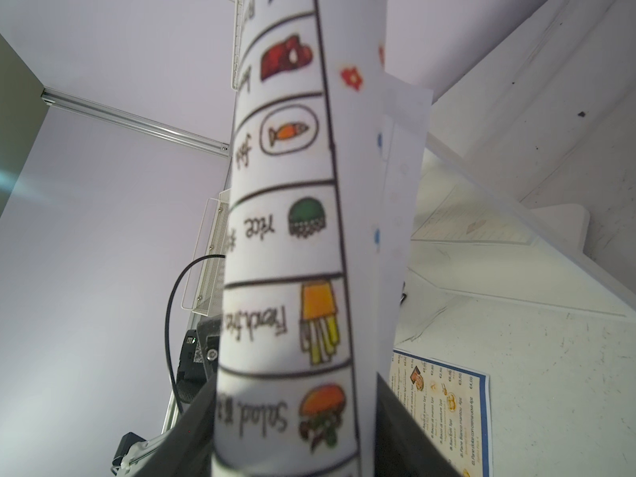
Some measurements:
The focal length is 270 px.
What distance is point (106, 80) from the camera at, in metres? 0.636 metres
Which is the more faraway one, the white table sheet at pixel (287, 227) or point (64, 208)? Point (64, 208)
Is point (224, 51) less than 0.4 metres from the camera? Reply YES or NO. NO
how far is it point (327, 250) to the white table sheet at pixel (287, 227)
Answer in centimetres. 1.0 centimetres
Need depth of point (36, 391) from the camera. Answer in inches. 23.2 inches
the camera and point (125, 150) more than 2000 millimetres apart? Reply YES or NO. NO
